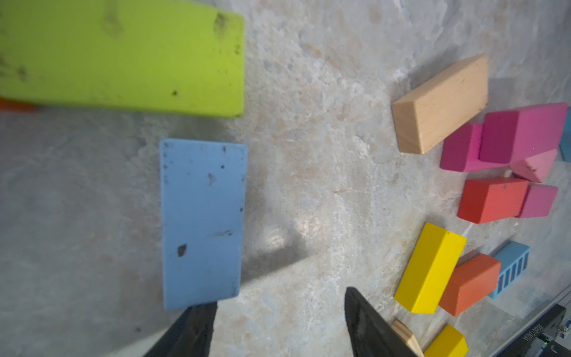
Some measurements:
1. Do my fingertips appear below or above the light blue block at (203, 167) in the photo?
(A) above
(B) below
(B)
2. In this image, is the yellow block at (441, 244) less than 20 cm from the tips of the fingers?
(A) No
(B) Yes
(B)
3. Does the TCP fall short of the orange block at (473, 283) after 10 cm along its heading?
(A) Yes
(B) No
(B)
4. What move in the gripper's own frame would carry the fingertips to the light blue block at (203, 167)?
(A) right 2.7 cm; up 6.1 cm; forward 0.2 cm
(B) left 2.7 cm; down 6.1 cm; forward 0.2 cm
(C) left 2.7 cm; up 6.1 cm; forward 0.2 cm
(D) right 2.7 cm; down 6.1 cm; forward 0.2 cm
(C)
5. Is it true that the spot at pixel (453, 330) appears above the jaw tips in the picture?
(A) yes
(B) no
(B)
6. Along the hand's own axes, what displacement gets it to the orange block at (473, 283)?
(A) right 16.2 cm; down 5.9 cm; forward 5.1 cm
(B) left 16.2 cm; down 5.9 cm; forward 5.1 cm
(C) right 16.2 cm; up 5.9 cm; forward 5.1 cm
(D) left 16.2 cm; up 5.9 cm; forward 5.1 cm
(A)
